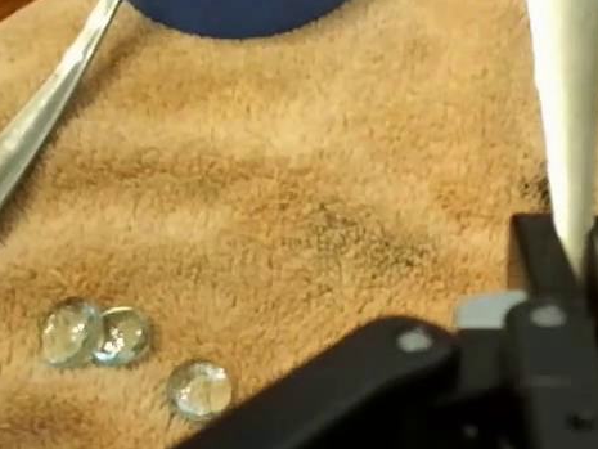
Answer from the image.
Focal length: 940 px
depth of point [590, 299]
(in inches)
Around 5.8 in.
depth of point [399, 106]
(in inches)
Around 13.1 in.
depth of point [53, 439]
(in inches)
Around 10.8 in.
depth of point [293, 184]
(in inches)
Around 12.2 in.
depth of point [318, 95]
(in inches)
Around 13.1 in.
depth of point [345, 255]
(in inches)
Around 12.0 in.
